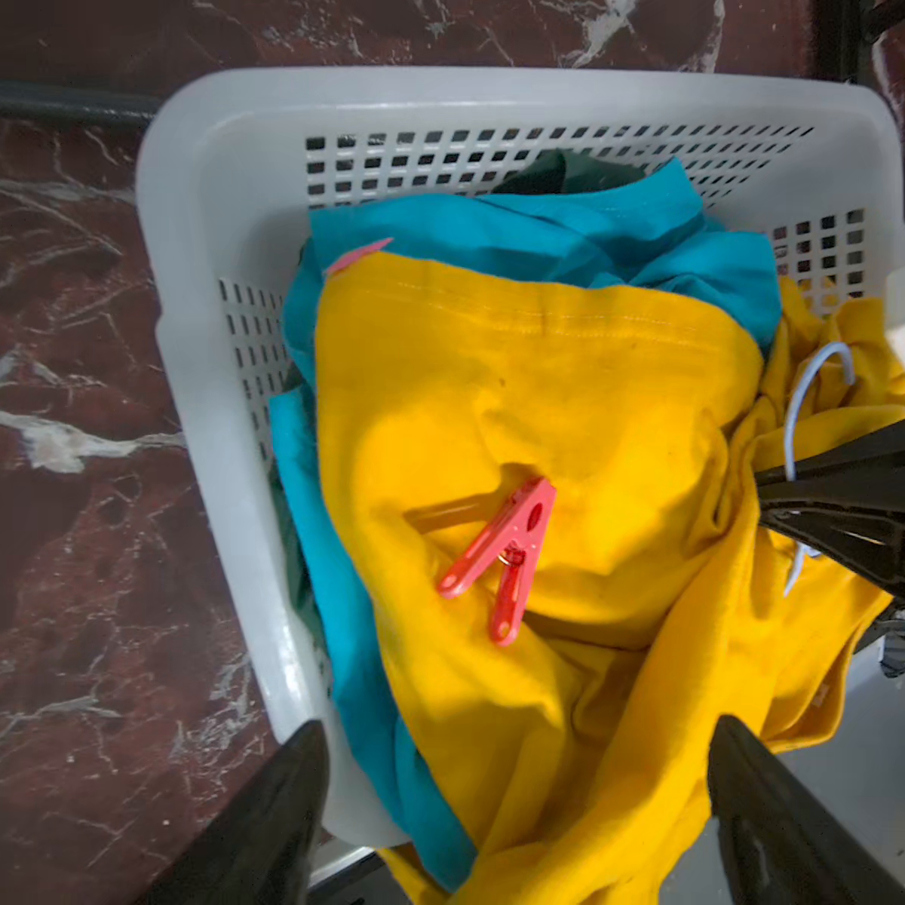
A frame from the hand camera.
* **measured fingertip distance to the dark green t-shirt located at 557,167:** 208 millimetres
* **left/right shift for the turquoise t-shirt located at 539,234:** right: 9 millimetres
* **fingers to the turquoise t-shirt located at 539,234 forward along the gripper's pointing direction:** 177 millimetres
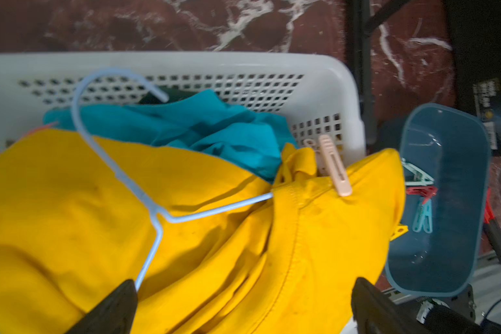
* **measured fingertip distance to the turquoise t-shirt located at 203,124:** 154 millimetres
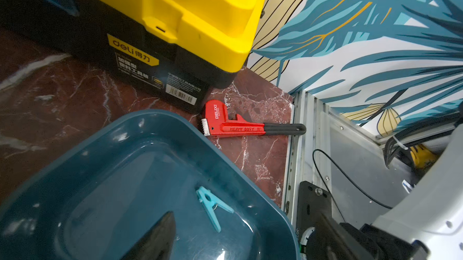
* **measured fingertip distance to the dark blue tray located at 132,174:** 175 millimetres
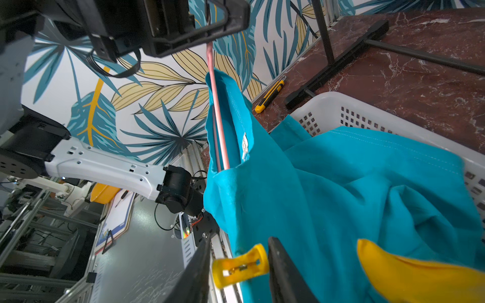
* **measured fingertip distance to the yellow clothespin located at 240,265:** 9 millimetres
